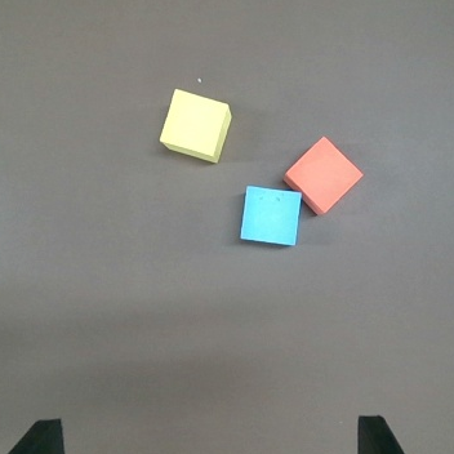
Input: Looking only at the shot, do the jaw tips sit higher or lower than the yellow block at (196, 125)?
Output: In the shot, the jaw tips appear lower than the yellow block at (196, 125).
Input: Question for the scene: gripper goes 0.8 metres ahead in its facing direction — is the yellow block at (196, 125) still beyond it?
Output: no
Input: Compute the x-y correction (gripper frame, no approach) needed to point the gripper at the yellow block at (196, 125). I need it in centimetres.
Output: The gripper should go 3.8 centimetres left and 14.5 centimetres up.
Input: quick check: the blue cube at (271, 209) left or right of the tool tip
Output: That's right.
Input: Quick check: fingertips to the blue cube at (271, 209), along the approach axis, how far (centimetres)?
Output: Approximately 39.5 centimetres.
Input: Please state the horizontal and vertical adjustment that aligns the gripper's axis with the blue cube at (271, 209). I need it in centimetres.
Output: To line the gripper up with the blue cube at (271, 209) in its own frame, it should move 4.4 centimetres right and 5.3 centimetres up.
